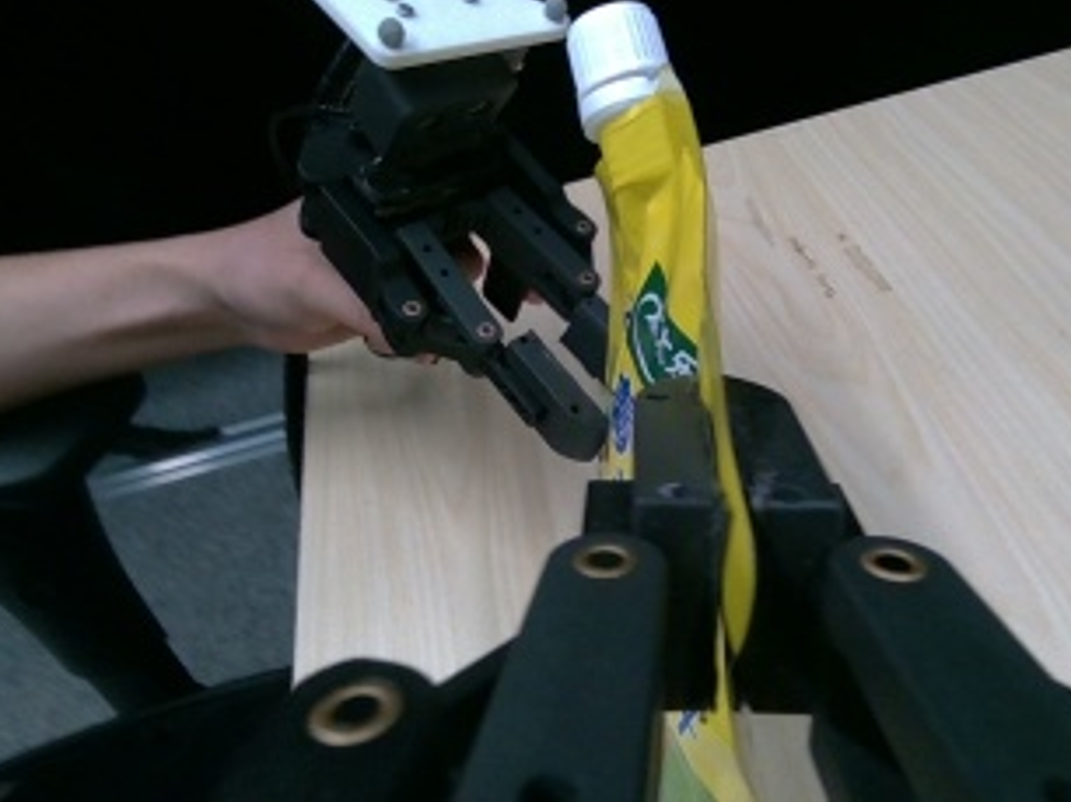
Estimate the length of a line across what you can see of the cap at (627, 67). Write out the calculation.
Real span ≈ 1.9 cm
Edges: (576, 77), (666, 61)
Span in pixels = √((666 - 576)² + (77 - 61)²) = 91 px
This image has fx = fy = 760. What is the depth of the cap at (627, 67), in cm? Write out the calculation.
Depth = focal length · real span / span in pixels = 760 · 1.9 / 91 = 15.9 cm
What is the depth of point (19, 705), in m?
1.058
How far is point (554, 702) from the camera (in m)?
0.054
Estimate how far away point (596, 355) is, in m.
0.257
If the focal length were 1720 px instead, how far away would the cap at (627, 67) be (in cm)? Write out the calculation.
Depth = focal length · real span / span in pixels = 1720 · 1.9 / 91 = 35.9 cm
